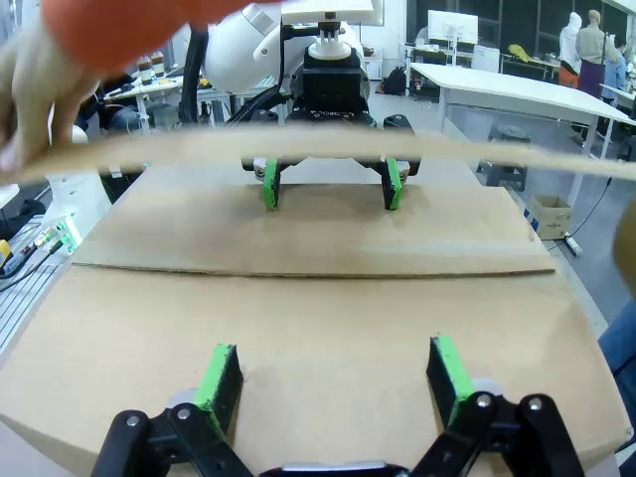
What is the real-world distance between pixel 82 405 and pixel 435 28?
4.756m

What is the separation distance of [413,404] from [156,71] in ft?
8.602

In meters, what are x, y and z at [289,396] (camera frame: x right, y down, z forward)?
(-0.011, 0.058, 0.133)

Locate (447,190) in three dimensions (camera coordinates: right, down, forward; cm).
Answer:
(11.2, -5.0, 29.5)

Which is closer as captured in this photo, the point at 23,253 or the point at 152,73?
the point at 23,253

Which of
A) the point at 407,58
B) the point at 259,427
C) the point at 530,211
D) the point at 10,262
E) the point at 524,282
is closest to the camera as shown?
the point at 259,427

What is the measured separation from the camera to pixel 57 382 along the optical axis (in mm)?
130

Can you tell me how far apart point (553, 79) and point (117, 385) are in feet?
20.547

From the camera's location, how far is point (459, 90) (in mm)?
1235

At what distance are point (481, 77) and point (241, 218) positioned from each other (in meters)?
1.669

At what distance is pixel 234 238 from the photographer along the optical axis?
0.246 meters

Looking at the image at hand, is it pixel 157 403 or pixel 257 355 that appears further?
pixel 257 355

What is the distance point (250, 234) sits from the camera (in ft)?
0.818

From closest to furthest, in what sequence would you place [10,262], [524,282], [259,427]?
[259,427] → [524,282] → [10,262]

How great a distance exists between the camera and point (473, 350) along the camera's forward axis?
14.7 cm

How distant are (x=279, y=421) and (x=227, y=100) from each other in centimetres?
208.3

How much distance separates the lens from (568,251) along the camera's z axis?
5.510ft

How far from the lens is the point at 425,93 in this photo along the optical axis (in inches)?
179.51

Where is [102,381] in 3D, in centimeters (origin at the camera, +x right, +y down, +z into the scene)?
(-9.6, 5.9, 13.3)

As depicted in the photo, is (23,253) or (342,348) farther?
(23,253)

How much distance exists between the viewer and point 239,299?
0.592ft

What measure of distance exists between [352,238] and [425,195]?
0.089 meters

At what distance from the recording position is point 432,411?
4.85 inches
